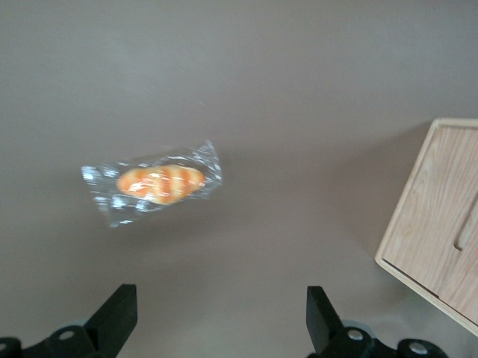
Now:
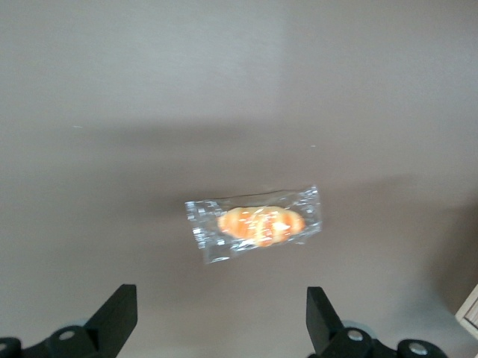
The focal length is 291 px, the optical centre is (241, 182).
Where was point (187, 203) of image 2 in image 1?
[81, 168]
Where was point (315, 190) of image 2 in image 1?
[210, 144]
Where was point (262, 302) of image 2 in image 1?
[178, 264]
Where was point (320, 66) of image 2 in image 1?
[191, 20]
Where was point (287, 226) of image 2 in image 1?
[183, 180]
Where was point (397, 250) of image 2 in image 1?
[305, 198]
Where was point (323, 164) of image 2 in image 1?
[213, 117]
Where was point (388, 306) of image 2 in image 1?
[308, 256]
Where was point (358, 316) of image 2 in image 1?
[280, 269]
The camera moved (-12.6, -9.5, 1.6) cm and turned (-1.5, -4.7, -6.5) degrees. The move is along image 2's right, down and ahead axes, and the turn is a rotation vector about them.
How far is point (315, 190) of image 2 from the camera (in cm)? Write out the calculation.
In image 1: (210, 144)
Lens distortion: small
Without the rotation = (210, 144) rotated by (1.5, 4.7, 6.5) degrees = (239, 135)
Shift in x = 239 - 315 = -76 px
Pixels from centre = 239 - 241 = -2 px
Depth = (focal length · move right - pixels from centre · move ahead) / shift = (291 · (-12.6) - (-2) · 1.6) / (-76) = (-3666.6 - (-3.2)) / (-76) = -3663.4 / (-76) = 48.2 cm
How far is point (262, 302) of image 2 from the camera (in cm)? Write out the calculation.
In image 1: (178, 264)
Lens distortion: small
Without the rotation = (178, 264) rotated by (1.5, 4.7, 6.5) degrees = (195, 249)
Shift in x = 195 - 262 = -67 px
Pixels from centre = 195 - 241 = -46 px
Depth = (focal length · move right - pixels from centre · move ahead) / shift = (291 · (-12.6) - (-46) · 1.6) / (-67) = (-3666.6 - (-73.6)) / (-67) = -3593 / (-67) = 53.6 cm
